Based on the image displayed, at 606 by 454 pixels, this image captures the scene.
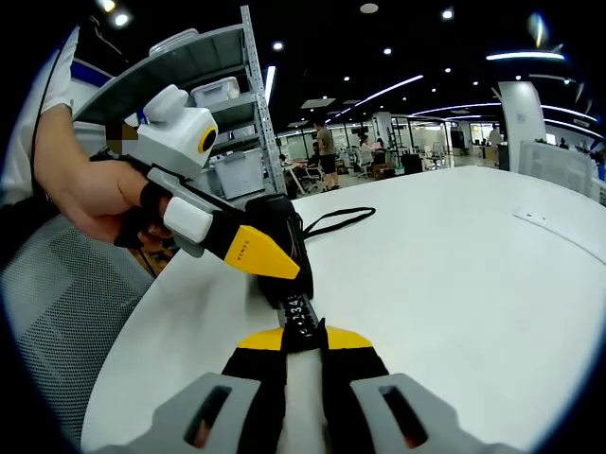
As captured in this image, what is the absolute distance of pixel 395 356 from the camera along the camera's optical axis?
93 millimetres

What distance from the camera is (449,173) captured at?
554mm

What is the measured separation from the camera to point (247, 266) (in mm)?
131

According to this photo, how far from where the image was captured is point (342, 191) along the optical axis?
0.541 metres

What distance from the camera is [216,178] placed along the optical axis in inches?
44.80

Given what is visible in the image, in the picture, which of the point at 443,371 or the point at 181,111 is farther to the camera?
the point at 181,111

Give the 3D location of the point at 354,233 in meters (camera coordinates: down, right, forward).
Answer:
(-0.002, 0.066, 0.266)

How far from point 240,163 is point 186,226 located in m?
1.055

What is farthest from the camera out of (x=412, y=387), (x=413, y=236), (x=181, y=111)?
(x=413, y=236)

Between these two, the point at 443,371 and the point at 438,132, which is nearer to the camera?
the point at 443,371

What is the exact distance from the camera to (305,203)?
19.18 inches

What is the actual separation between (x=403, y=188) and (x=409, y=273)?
35.8 centimetres

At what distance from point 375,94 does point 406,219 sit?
227.12 inches

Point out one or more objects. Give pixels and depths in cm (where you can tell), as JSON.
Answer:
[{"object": "case", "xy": [285, 237], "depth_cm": 15.2}, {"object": "grey chair", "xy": [57, 331]}]

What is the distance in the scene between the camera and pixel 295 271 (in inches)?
5.62

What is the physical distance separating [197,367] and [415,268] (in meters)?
0.199

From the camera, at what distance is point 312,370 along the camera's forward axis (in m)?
0.098

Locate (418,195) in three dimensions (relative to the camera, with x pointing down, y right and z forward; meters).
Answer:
(-0.083, 0.238, 0.369)
